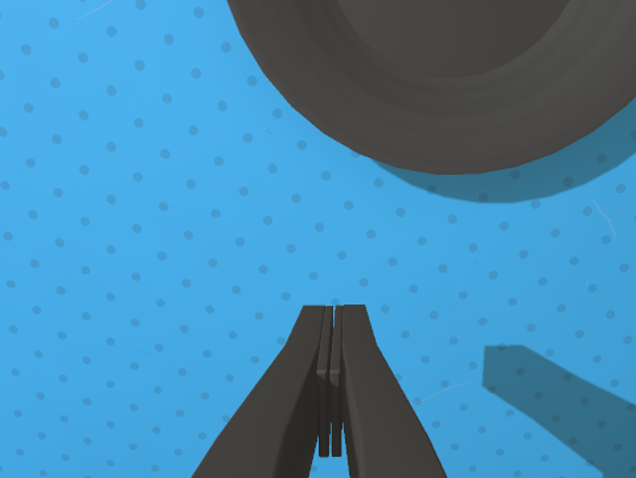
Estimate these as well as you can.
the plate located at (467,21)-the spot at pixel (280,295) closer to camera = plate located at (467,21)
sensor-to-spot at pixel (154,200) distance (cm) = 19.0
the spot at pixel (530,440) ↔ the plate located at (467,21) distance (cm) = 22.5
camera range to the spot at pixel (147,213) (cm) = 19.3
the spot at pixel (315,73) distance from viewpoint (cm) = 15.1
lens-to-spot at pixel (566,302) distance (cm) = 18.2
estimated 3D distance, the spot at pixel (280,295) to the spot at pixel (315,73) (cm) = 11.1
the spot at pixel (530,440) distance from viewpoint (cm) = 20.7
